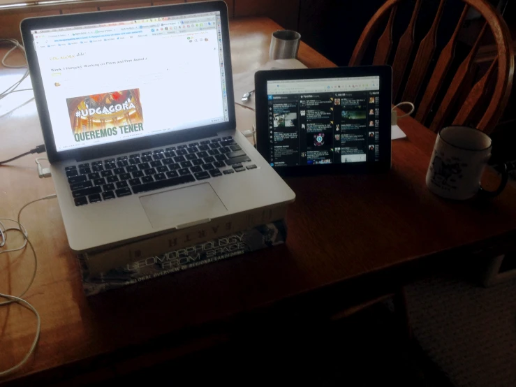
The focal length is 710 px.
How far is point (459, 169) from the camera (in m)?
1.092
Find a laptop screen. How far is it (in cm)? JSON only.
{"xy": [133, 78], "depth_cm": 108.6}
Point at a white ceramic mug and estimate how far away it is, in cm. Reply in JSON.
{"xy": [461, 163], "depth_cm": 108.1}
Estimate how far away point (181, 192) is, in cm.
102.9
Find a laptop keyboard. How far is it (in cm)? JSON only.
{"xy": [154, 169], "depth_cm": 106.7}
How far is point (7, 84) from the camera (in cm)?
145.5
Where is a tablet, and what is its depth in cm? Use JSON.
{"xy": [325, 119], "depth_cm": 115.8}
